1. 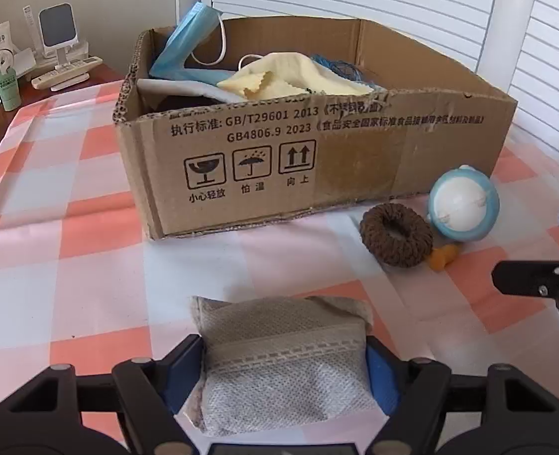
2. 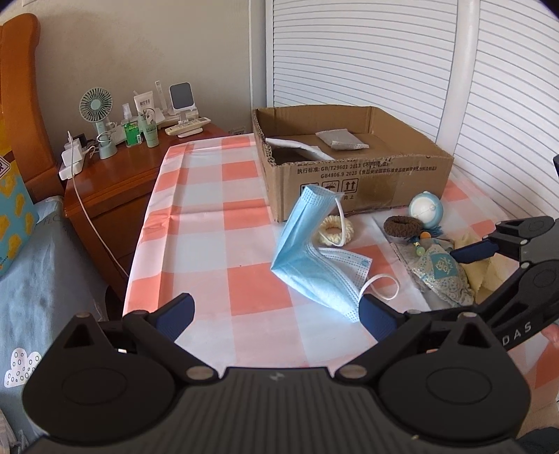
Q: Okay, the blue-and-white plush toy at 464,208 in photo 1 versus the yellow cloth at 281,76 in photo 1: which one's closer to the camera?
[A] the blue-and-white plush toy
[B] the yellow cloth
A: A
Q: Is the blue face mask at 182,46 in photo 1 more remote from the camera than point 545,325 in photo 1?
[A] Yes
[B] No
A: A
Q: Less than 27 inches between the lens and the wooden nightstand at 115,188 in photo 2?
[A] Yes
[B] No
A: A
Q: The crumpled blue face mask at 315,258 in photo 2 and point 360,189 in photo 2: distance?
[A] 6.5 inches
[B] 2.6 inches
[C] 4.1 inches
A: C
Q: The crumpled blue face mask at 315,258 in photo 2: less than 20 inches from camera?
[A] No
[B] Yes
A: B
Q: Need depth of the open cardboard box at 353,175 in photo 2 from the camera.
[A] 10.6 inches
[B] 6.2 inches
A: A
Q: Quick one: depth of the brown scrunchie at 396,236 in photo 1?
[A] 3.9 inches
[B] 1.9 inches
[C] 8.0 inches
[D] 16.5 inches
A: C
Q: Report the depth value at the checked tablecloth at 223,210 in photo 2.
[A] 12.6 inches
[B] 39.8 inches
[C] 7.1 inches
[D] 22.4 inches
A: A
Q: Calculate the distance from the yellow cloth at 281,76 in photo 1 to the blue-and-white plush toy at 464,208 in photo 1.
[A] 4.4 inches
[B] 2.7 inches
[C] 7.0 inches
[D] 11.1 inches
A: C
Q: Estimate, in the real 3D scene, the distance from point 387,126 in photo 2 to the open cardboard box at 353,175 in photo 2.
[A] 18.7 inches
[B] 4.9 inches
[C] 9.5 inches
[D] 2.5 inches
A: C
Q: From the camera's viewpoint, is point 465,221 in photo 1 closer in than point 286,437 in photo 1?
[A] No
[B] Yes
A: A
